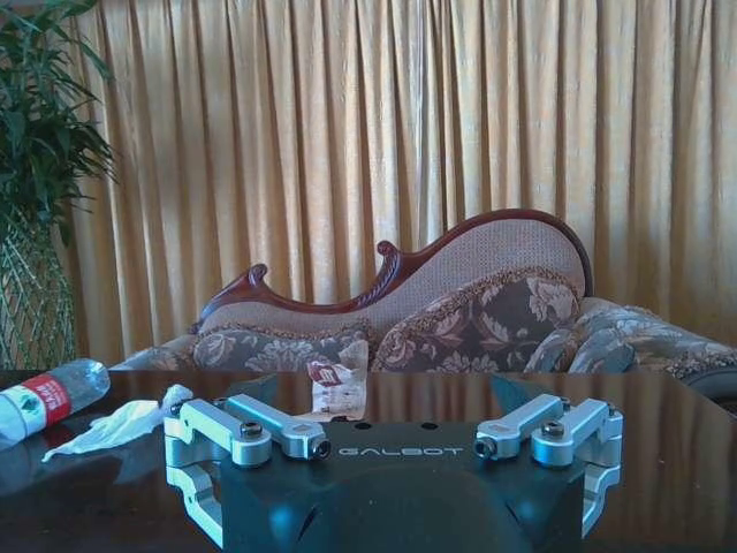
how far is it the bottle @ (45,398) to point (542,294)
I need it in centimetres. Somewhere around 140.6 centimetres.
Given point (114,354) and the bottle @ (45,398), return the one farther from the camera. Point (114,354) lies farther out.
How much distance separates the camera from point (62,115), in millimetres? 1953 millimetres, roughly.
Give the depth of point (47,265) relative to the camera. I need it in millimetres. Somewhere near 1983 millimetres.
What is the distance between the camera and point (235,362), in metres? Looks like 1.673 metres.
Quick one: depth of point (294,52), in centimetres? It's 234.9 centimetres away.
